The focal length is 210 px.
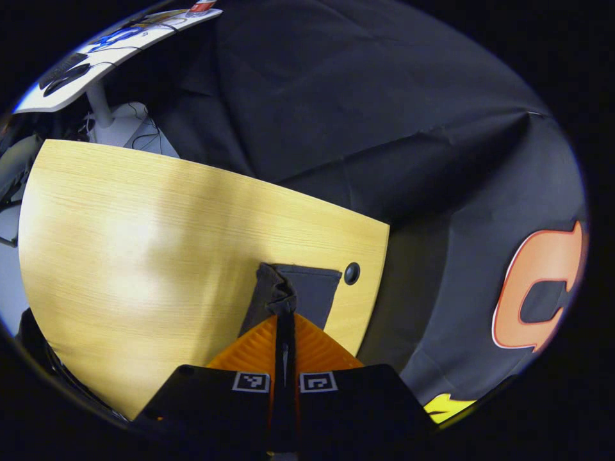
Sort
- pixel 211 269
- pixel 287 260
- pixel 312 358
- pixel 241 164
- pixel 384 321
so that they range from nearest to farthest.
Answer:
pixel 312 358 → pixel 211 269 → pixel 287 260 → pixel 384 321 → pixel 241 164

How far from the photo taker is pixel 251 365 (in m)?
0.077

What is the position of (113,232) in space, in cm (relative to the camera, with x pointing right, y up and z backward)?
(-21.8, -0.1, -15.5)

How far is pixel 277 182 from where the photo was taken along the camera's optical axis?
2.612 ft

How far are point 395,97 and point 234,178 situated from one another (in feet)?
1.314

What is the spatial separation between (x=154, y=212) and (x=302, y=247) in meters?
0.227

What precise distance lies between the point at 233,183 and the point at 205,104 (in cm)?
69.4

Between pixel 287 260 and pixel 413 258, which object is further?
pixel 413 258

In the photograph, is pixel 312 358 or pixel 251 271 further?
pixel 251 271

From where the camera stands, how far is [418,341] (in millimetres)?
368

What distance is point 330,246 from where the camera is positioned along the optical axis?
0.372 meters

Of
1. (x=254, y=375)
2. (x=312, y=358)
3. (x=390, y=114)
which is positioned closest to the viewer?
(x=254, y=375)

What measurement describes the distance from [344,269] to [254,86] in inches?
24.10

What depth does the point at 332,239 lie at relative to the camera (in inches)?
14.70

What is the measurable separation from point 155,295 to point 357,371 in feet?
0.797

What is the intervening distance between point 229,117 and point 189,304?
2.428 feet

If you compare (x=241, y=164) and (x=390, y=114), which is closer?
(x=390, y=114)

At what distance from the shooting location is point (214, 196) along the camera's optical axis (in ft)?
0.770

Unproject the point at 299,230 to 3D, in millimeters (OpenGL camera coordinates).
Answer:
(-13, -1, -323)

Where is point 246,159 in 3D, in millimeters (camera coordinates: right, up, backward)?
(-246, 336, -769)

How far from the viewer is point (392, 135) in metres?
0.434

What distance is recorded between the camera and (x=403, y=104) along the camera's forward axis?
338 mm

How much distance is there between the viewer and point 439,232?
405mm
